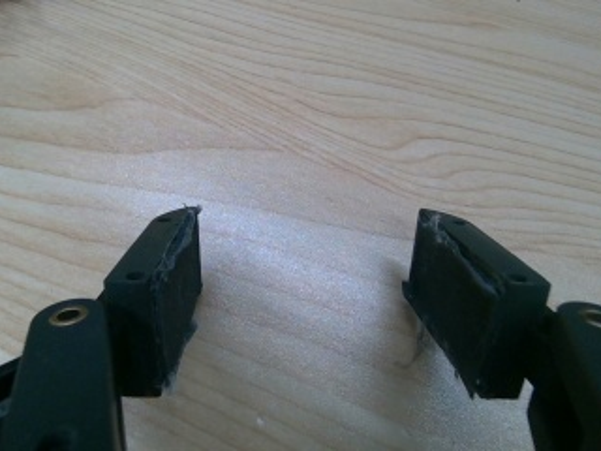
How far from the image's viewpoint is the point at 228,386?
0.10 metres

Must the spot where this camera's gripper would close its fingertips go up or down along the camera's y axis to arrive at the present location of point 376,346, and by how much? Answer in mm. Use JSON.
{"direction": "down", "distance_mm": 22}

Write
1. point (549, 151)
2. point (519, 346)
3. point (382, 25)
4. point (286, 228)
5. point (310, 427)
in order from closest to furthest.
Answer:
point (519, 346)
point (310, 427)
point (286, 228)
point (549, 151)
point (382, 25)

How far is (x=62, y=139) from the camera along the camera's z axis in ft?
0.42

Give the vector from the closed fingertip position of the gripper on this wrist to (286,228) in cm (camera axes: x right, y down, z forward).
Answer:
(-0.5, -0.8, 0.4)

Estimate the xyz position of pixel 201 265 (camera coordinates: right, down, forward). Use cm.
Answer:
(-2.7, 1.1, 11.0)

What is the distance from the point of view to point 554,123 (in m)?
0.14

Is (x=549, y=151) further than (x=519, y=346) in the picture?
Yes

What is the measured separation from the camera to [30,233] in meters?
0.11

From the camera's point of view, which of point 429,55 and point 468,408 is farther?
point 429,55

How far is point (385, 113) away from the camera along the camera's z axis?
142 mm

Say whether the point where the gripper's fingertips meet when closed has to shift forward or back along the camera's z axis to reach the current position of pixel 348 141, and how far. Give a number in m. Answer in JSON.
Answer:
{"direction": "forward", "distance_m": 0.022}

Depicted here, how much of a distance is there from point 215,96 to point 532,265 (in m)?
0.11

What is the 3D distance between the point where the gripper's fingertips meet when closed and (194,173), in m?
0.04

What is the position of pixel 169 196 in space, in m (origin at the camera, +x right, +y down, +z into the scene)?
(-0.039, -0.009, 0.120)

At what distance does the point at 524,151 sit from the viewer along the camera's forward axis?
0.14 metres

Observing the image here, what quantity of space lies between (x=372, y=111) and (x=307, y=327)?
0.08 meters

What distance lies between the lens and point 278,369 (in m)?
0.10

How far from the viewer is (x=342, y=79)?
0.486 feet

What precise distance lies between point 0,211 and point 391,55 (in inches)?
5.63

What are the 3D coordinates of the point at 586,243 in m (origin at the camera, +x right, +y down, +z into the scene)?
(0.082, 0.005, 0.122)

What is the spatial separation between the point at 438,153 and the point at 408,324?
59 mm

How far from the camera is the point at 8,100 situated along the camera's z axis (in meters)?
0.13

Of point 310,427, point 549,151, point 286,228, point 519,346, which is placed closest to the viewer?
point 519,346

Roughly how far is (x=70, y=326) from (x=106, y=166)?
7.6cm

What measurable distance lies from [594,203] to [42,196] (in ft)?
0.55
